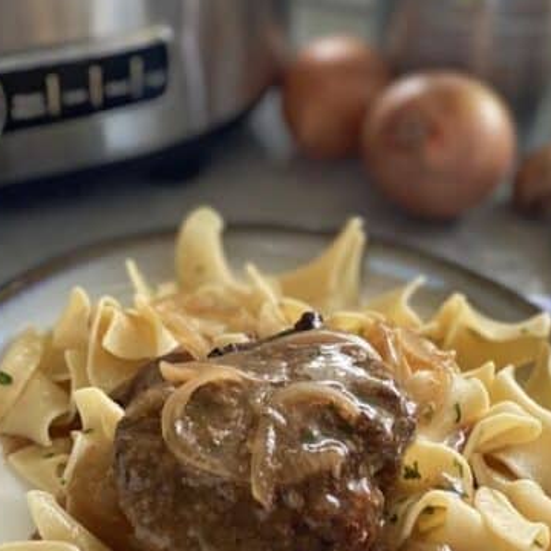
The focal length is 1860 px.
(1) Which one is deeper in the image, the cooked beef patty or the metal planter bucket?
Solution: metal planter bucket
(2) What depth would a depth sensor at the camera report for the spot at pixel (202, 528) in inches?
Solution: 24.8
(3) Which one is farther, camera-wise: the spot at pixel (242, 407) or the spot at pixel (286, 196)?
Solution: spot at pixel (286, 196)
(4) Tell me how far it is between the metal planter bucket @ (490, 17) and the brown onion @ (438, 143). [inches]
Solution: 3.5
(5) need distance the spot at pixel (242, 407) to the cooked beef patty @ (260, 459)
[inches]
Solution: 0.8
